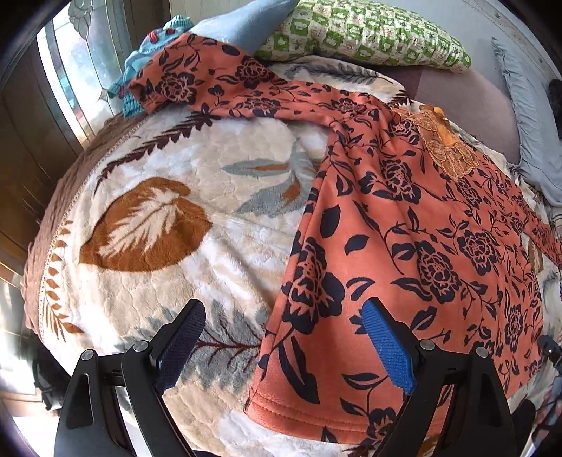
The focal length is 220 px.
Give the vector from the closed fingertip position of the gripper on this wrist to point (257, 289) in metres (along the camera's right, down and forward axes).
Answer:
(-0.019, 0.003, 0.035)

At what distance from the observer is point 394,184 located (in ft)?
0.76

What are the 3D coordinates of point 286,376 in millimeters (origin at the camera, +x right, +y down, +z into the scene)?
(3, 84, 117)

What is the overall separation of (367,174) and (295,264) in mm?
129

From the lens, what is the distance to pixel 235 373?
13.6 centimetres

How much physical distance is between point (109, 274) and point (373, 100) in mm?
460

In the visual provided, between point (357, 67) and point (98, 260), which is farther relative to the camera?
point (357, 67)

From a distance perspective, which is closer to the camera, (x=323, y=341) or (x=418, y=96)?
(x=323, y=341)

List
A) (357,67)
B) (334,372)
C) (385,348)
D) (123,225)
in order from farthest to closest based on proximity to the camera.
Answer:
(357,67), (123,225), (334,372), (385,348)

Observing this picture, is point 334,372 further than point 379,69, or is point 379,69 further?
point 379,69

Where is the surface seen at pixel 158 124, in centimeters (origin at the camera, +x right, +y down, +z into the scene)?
(-18.8, -17.4, 26.1)

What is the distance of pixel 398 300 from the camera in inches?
5.63

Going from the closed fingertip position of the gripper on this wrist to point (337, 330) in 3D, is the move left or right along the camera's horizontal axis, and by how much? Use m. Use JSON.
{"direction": "right", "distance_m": 0.039}

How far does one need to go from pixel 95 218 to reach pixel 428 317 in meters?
0.35

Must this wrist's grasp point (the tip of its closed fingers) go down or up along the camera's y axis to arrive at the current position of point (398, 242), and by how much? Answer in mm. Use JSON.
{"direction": "up", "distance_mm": 33}

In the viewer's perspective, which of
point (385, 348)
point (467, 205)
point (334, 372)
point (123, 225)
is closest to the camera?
point (385, 348)

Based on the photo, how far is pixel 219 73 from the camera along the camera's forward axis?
0.859ft

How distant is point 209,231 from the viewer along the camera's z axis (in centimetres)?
18.6

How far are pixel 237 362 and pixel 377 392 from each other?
0.345ft

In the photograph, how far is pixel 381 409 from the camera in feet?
0.37

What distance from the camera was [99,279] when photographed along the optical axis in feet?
0.50

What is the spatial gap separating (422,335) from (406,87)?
2.006 feet

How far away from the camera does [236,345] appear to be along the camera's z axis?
0.477 feet

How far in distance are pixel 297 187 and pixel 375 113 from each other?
0.20 meters

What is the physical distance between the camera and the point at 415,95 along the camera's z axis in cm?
42.5

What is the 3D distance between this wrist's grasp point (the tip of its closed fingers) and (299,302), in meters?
0.02

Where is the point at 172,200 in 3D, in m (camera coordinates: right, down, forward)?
(-0.110, -0.039, 0.197)
